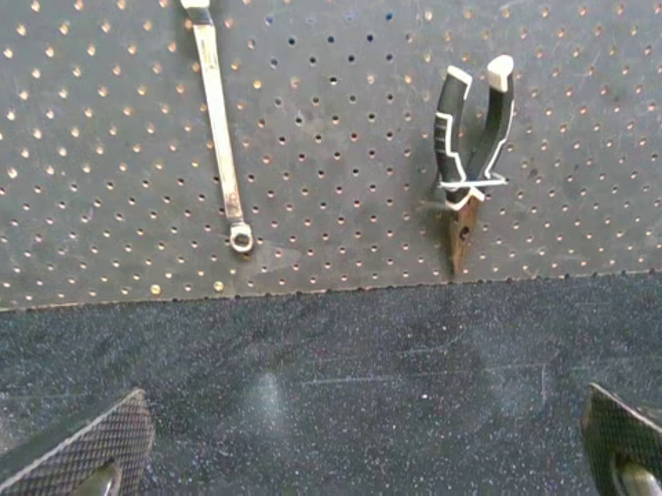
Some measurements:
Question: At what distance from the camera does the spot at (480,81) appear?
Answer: From the viewpoint of this photo, the spot at (480,81) is 30.7 centimetres away.

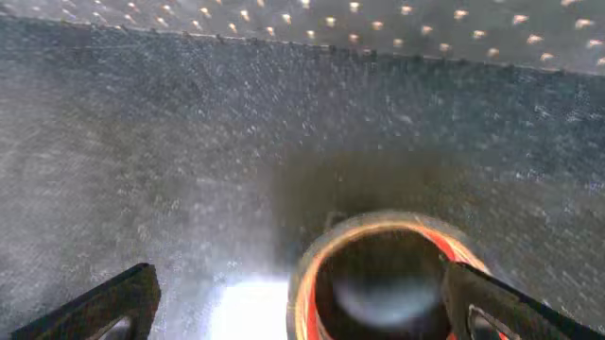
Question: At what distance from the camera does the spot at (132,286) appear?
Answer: From the viewpoint of this photo, the spot at (132,286) is 8.2 centimetres away.

